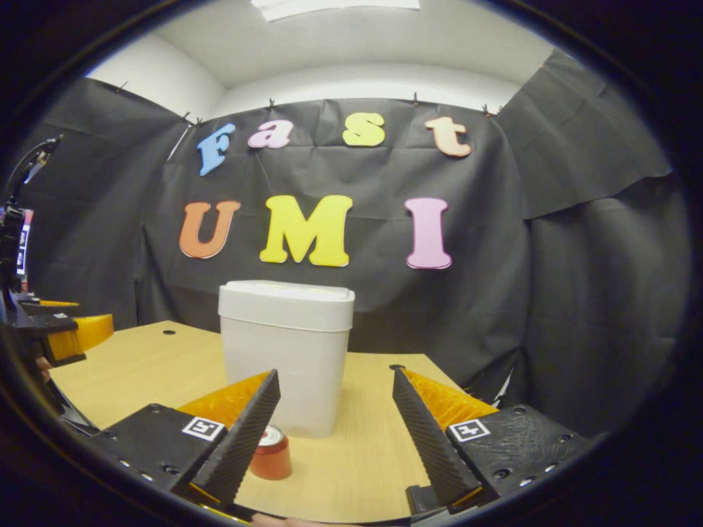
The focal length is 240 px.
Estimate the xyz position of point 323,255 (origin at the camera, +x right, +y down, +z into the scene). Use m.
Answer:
(-0.105, -0.036, 0.872)

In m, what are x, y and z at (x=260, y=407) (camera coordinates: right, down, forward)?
(-0.047, 0.084, 0.093)

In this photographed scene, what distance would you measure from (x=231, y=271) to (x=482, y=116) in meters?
1.46

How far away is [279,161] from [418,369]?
109.0cm

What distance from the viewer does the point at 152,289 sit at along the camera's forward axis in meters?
0.86

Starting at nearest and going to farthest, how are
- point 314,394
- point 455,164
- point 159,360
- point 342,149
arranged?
1. point 314,394
2. point 159,360
3. point 455,164
4. point 342,149

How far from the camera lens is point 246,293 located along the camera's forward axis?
295mm

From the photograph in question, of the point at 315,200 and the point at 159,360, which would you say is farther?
the point at 315,200

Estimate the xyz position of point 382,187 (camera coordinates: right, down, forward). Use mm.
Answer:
(126, -346, 886)

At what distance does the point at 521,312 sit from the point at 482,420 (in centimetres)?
89.2

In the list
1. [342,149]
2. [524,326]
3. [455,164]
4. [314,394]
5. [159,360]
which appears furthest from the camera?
[342,149]

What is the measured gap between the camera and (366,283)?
837mm

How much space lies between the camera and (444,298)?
0.81 metres

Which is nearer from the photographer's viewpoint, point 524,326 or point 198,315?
point 524,326

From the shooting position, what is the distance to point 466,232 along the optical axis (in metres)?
0.80

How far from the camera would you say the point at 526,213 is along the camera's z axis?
72.1cm

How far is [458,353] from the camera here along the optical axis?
2.532 feet

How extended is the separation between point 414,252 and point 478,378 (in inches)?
24.93

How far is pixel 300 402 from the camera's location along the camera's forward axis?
0.967 feet

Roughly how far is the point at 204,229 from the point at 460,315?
3.750 feet

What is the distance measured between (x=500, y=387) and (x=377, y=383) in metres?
0.63

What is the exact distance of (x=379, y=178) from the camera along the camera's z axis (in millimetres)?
894
